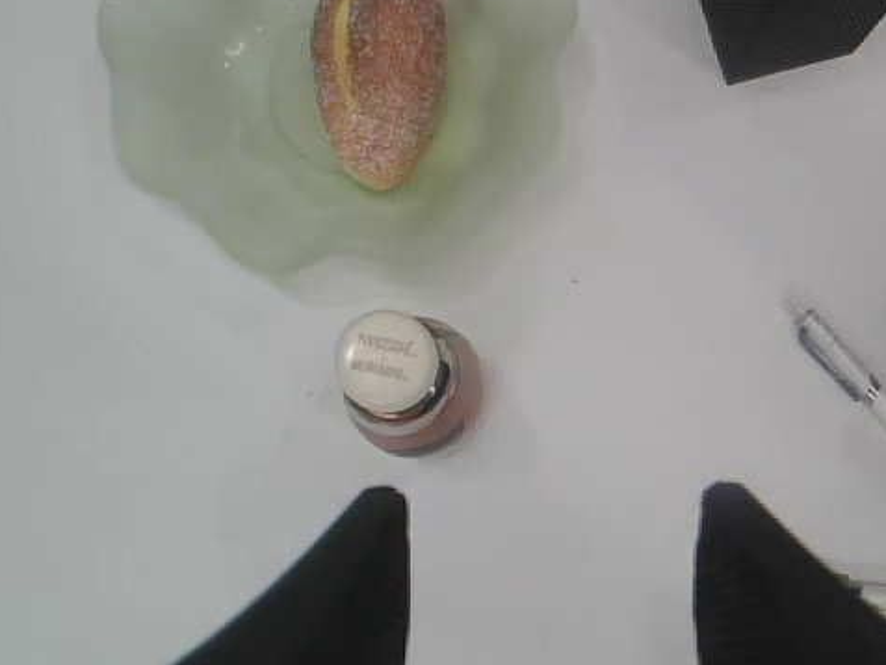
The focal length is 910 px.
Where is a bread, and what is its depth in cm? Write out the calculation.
Pixel: (377, 41)
Endpoints: (314, 71), (444, 71)
Apparent span = 444 − 314 = 130 px
Physical span ≈ 5.9 cm
Depth = focal length × physical span / apparent span = 910 × 5.9 / 130 = 41.3 cm
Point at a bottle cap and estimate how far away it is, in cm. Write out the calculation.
Pixel: (385, 357)
Endpoints: (340, 386), (433, 339)
Apparent span = √((433 − 340)² + (386 − 339)²) = 104 px
Physical span ≈ 3.2 cm
Depth = focal length × physical span / apparent span = 910 × 3.2 / 104 = 28.0 cm
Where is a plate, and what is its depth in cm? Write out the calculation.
Pixel: (208, 4)
Endpoints: (110, 84), (556, 84)
Apparent span = 556 − 110 = 446 px
Physical span ≈ 20.4 cm
Depth = focal length × physical span / apparent span = 910 × 20.4 / 446 = 41.6 cm
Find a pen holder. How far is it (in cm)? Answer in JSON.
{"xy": [766, 6], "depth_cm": 40.8}
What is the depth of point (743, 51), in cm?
44.8
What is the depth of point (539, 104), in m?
0.44
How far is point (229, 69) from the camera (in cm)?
46.9
